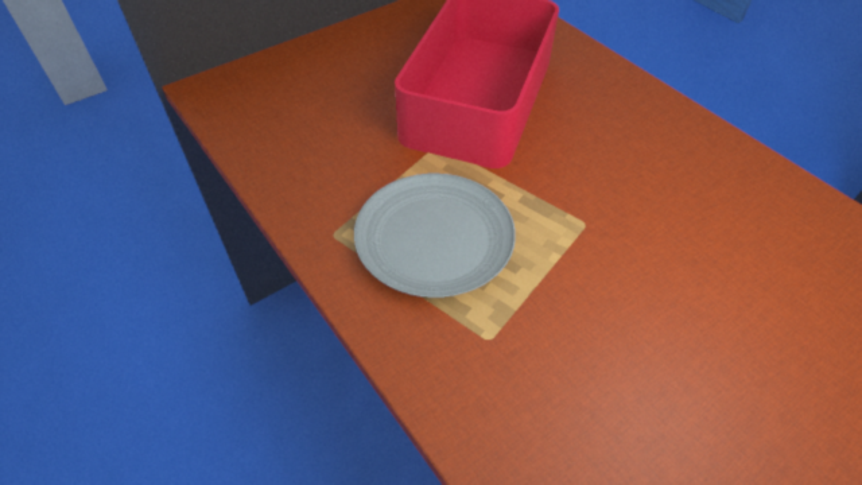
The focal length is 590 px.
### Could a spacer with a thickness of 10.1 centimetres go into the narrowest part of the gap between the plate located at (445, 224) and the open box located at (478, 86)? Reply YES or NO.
NO

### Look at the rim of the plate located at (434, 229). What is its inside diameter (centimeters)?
~24.5 centimetres

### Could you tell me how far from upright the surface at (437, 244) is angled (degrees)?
~90°

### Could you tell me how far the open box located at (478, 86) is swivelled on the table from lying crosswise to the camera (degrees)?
~70°

